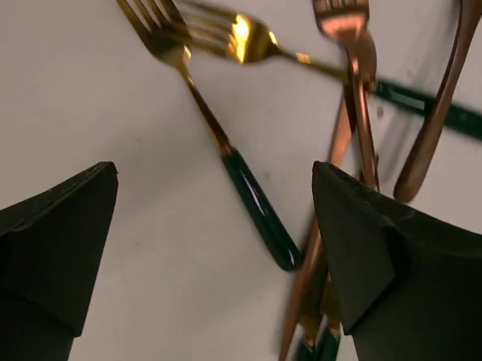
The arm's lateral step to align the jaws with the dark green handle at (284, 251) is 4.0 centimetres right.
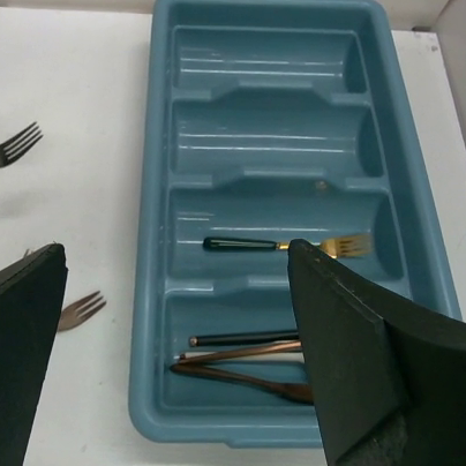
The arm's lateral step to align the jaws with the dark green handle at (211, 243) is 2.8 centimetres right.
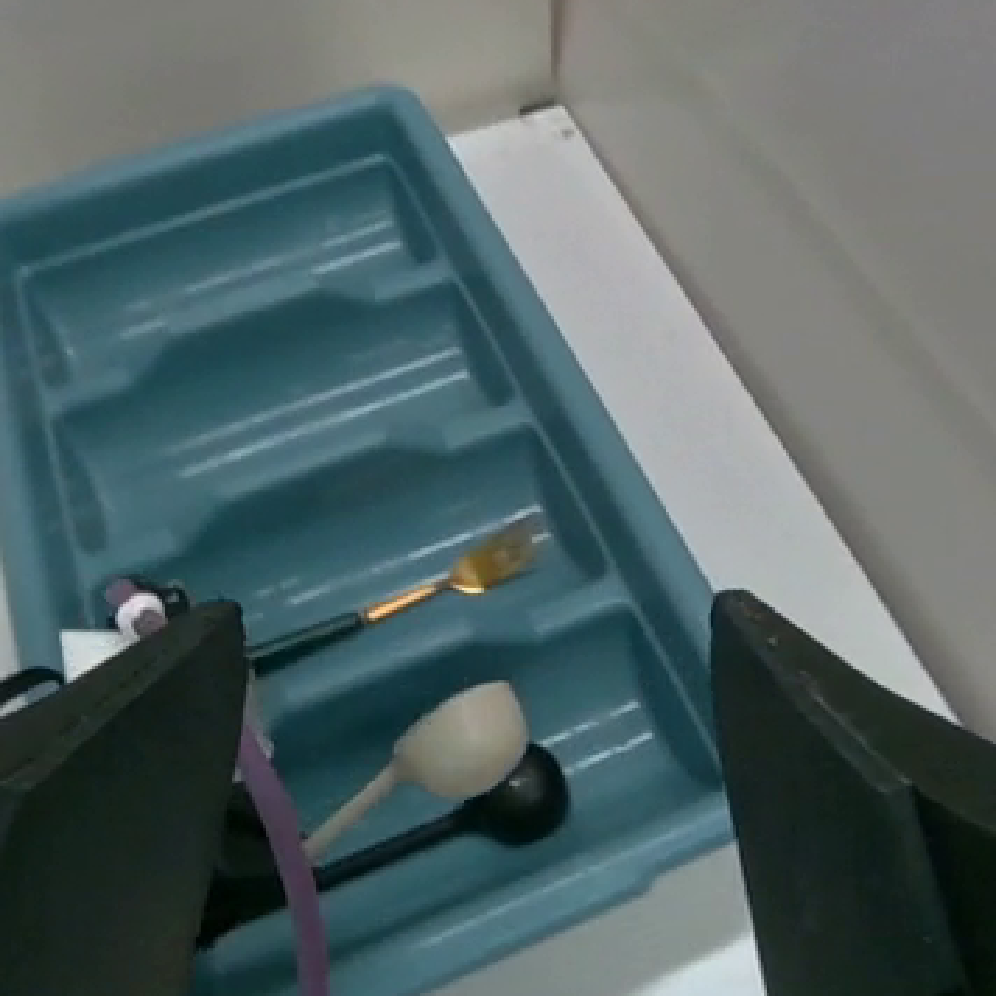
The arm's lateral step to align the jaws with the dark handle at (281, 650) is 11.5 centimetres left.
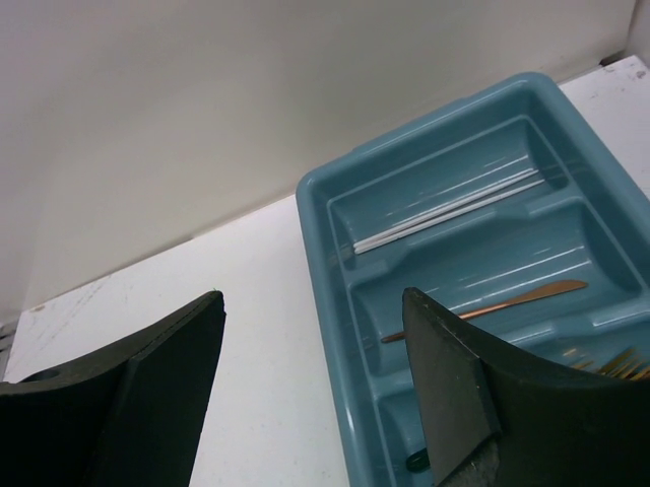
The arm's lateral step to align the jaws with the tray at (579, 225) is 25.2 centimetres right.
